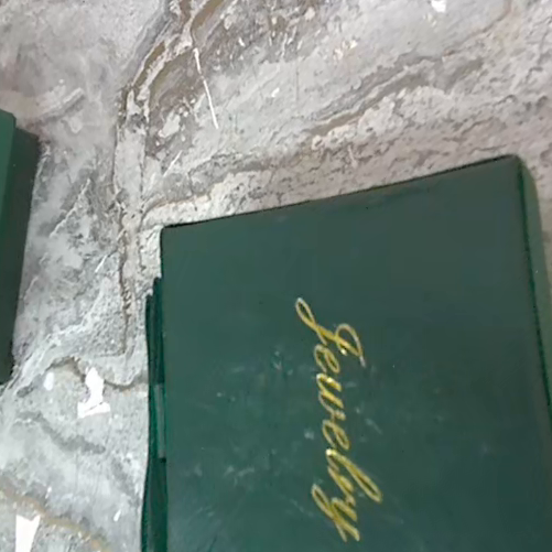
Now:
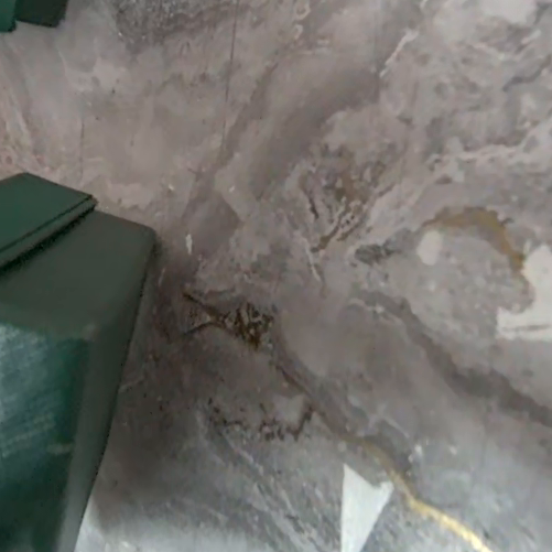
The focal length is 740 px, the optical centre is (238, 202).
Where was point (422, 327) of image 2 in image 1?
[46, 422]
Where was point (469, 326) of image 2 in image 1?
[66, 415]
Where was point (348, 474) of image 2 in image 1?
[15, 518]
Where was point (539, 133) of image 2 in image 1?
[87, 316]
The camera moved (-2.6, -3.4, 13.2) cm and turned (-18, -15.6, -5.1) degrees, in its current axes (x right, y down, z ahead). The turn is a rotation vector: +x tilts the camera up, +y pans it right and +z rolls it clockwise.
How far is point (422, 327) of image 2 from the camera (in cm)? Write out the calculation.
Same point in image 1: (46, 422)
Lens distortion: small, but non-square pixels can throw off triangulation
Depth ≈ 12.1 cm
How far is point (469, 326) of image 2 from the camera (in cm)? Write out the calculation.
Same point in image 1: (66, 415)
Lens distortion: small, but non-square pixels can throw off triangulation
Depth ≈ 11.5 cm
